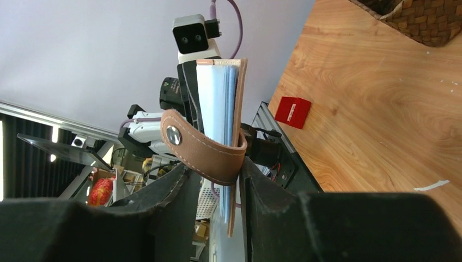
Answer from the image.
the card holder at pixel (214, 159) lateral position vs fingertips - 0.1cm left.
